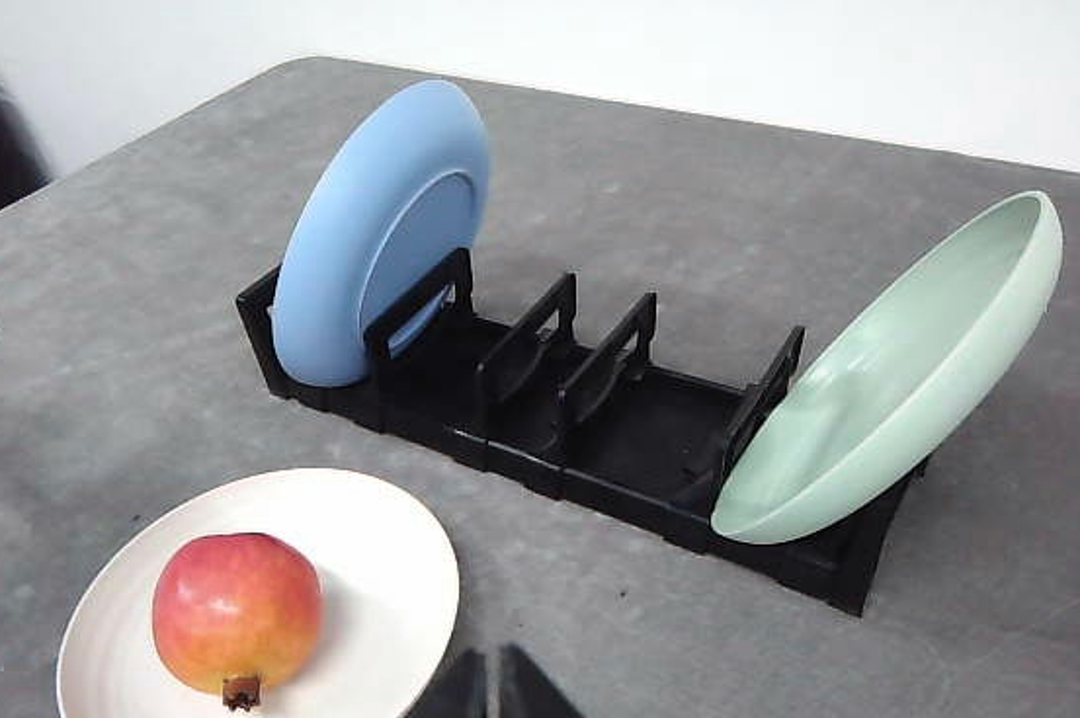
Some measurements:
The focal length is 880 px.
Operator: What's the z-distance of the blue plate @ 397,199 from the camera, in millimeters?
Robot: The camera is 472 millimeters from the blue plate @ 397,199.
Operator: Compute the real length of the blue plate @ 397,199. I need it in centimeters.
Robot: Estimated 18.1 centimeters.
